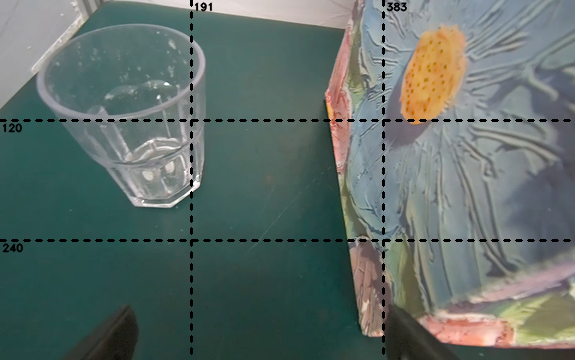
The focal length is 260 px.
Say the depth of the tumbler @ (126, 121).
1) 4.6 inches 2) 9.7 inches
1
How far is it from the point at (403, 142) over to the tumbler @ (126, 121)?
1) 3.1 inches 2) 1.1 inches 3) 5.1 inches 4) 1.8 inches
3
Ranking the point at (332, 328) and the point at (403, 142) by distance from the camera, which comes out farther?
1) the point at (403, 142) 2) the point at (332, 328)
2
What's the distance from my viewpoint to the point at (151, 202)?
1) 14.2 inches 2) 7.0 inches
2
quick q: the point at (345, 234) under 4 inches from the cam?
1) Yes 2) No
2
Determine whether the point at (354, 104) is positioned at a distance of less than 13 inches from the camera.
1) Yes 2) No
1
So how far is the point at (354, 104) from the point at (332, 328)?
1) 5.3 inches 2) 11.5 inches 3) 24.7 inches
1
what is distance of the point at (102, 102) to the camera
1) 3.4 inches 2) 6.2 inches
2
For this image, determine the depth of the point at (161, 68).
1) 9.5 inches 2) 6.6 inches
2
